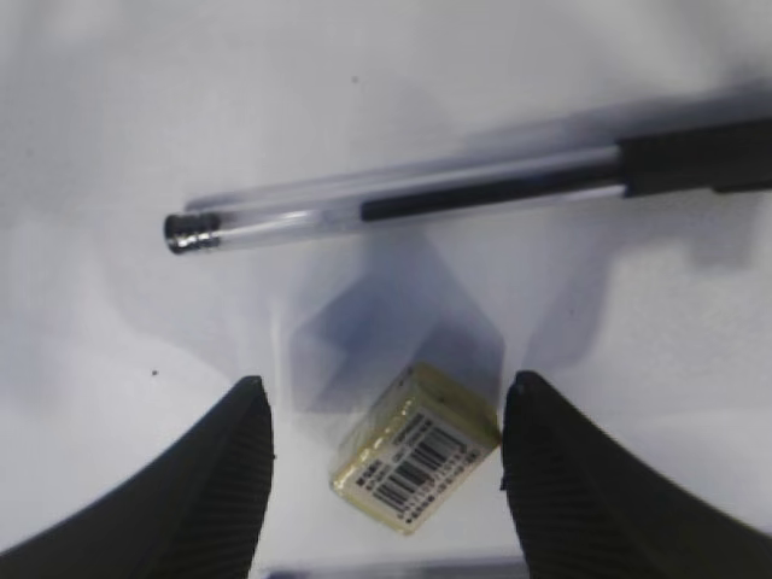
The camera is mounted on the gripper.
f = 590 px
How long is it, the eraser?

around 0.035 m

Before the grasp: does the eraser fit within a 0.01 m grip aperture? True or false?

false

Guess how far the eraser is from the lens.

around 0.119 m

